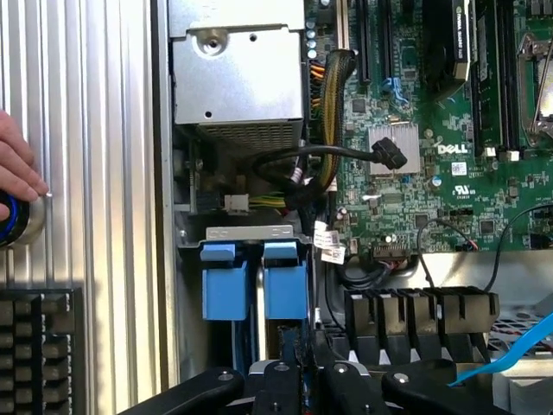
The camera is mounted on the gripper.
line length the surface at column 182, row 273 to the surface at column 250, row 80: 4.0 inches.
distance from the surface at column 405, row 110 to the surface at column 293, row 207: 6.0 inches.
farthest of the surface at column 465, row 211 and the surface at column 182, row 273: The surface at column 465, row 211.
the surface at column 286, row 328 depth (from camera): 6.9 inches.
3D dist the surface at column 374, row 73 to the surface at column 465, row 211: 5.8 inches.
